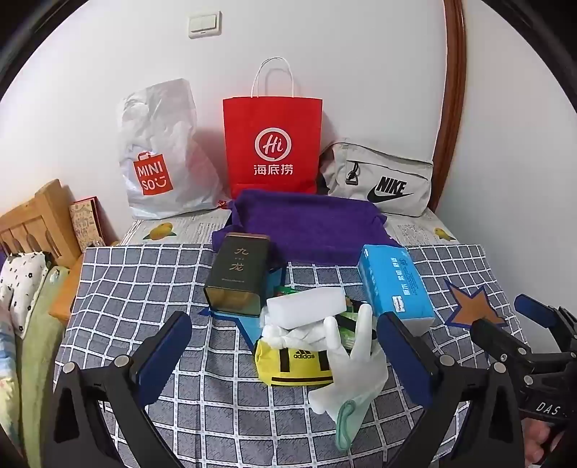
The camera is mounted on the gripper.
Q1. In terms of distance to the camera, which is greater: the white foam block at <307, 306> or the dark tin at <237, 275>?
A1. the dark tin

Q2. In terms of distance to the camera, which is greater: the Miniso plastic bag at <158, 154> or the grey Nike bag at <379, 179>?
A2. the grey Nike bag

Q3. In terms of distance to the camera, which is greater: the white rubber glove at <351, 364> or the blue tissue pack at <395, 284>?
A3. the blue tissue pack

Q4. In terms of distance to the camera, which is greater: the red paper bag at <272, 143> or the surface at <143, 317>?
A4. the red paper bag at <272, 143>

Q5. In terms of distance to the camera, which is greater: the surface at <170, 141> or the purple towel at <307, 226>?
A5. the purple towel at <307, 226>

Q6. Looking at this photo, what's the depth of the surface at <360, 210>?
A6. 52.8 cm

